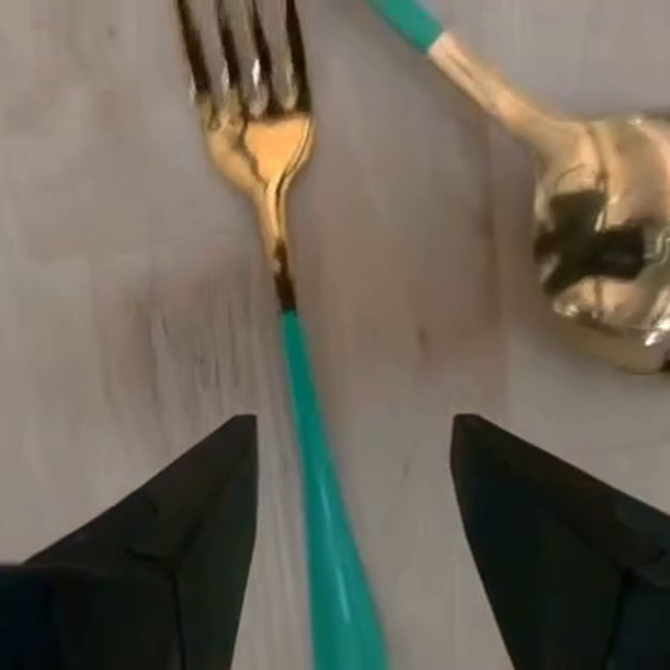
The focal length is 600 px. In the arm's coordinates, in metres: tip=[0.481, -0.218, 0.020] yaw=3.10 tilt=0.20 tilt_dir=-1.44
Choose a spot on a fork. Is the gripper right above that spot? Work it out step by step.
Fork: at (259, 121)
Spot straight below the gripper: (347, 412)
Error right in the picture ≈ -0.017 m
Error up in the picture ≈ 0.057 m
Picture right, in the arm's axes = (cos(yaw), sin(yaw)) = (cos(3.10), sin(3.10)) = (-0.999, 0.042)
Picture up, in the arm's axes = (-sin(yaw), cos(yaw)) = (-0.042, -0.999)
Move = error right × picture right + error up × picture up = -0.017 × (-0.999, 0.042) + 0.057 × (-0.042, -0.999) = (0.015, -0.058) m
Target = tip + move = (0.481, -0.218) + (0.015, -0.058) = (0.496, -0.276) m
Length of the move = √(0.015² + (-0.058)²) = 0.060 m
Lined up (within 0.02 m)? 0.060 ≥ 0.02, so no
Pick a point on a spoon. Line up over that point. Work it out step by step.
Spoon: at (648, 205)
Spot straight below the gripper: (347, 412)
Error right in the picture ≈ 0.052 m
Error up in the picture ≈ 0.042 m
Picture right, in the arm's axes = (cos(yaw), sin(yaw)) = (cos(3.10), sin(3.10)) = (-0.999, 0.042)
Picture up, in the arm's axes = (-sin(yaw), cos(yaw)) = (-0.042, -0.999)
Move = error right × picture right + error up × picture up = 0.052 × (-0.999, 0.042) + 0.042 × (-0.042, -0.999) = (-0.054, -0.040) m
Target = tip + move = (0.481, -0.218) + (-0.054, -0.040) = (0.427, -0.258) m
Length of the move = √((-0.054)² + (-0.040)²) = 0.067 m
Lined up already (within 0.02 m)? 0.067 ≥ 0.02, so no
